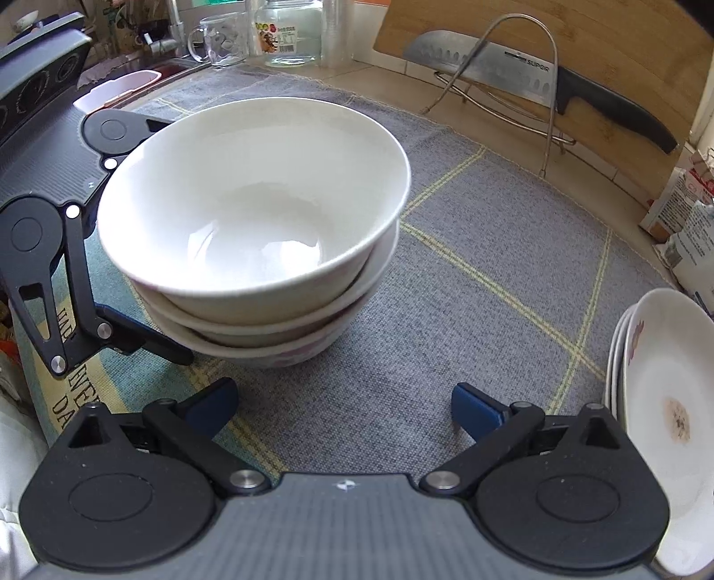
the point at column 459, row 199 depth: 231 mm
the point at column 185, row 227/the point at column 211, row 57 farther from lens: the point at column 211, row 57
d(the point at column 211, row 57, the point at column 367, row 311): 523 mm
